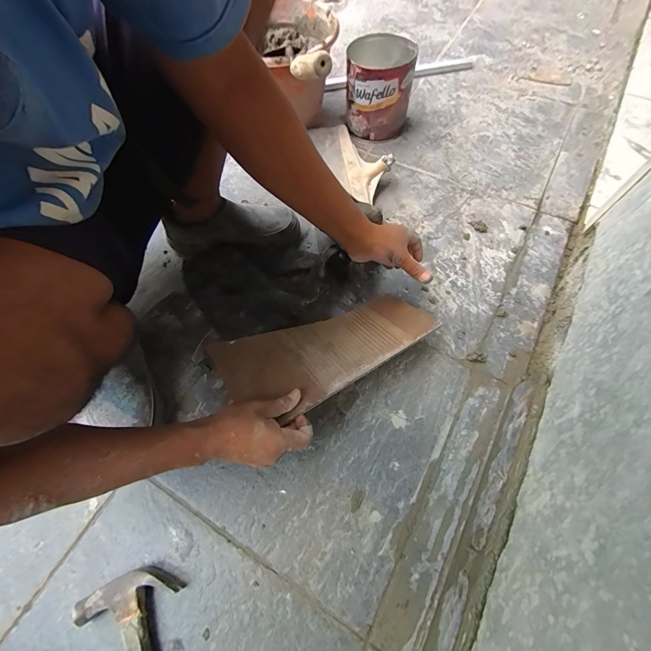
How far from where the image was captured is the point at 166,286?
0.63m

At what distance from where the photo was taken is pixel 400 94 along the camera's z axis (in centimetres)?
71.9

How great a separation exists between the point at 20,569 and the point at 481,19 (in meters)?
1.74

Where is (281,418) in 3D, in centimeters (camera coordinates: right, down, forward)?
(-5.5, 11.7, 40.5)

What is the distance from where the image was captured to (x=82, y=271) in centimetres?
22.0

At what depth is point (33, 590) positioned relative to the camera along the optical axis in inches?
17.20

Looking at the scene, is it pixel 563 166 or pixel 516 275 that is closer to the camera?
pixel 516 275

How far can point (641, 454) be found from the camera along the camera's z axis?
0.791 ft

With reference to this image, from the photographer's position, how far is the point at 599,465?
0.27m

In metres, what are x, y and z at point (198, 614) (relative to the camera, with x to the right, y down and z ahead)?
(-0.164, 0.374, 0.417)

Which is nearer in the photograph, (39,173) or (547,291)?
(39,173)

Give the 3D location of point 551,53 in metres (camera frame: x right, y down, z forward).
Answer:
(0.658, -0.789, 0.937)

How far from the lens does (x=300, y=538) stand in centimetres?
44.7

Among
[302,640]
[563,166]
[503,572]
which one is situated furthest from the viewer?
[563,166]

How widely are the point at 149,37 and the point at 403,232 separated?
34.6 cm

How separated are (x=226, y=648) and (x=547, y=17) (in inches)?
68.51

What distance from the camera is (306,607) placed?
416mm

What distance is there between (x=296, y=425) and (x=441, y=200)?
578 millimetres

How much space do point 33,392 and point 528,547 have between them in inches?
16.24

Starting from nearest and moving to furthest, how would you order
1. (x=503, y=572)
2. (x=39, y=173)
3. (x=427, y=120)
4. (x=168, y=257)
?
(x=39, y=173) < (x=503, y=572) < (x=168, y=257) < (x=427, y=120)

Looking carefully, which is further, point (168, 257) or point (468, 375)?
point (168, 257)

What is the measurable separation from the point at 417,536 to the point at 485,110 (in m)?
0.98

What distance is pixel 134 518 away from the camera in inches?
18.53
